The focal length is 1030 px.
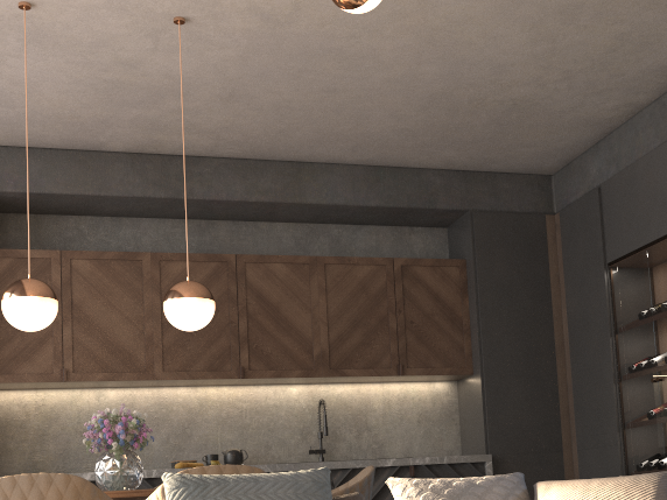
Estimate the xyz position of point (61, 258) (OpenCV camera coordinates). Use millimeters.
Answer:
(-1762, 68, 6976)

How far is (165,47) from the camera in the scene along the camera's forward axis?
221 inches

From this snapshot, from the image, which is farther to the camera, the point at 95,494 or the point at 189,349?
the point at 189,349

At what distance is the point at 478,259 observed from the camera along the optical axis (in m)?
7.50

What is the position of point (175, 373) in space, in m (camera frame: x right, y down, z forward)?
(-1.05, 0.83, 6.94)

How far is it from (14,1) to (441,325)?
365 centimetres

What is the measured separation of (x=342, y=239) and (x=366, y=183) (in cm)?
57

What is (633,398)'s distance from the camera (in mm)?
6551

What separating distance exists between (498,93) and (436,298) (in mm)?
1789

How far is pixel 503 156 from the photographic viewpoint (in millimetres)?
7408

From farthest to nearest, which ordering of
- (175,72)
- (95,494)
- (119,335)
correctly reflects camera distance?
(119,335) → (175,72) → (95,494)

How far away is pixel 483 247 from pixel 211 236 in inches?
77.3

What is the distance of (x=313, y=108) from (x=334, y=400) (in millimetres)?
2203

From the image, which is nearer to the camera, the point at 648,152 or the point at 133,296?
the point at 648,152

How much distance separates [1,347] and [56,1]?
8.27ft

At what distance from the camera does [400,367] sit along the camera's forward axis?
287 inches

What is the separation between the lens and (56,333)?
683cm

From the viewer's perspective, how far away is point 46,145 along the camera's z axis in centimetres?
694

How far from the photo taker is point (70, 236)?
737cm

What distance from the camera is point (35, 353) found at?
677 cm

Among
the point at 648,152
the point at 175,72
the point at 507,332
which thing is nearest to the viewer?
the point at 175,72

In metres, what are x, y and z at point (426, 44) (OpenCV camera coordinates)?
(0.50, -1.08, 5.64)

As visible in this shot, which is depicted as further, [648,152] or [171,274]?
[171,274]
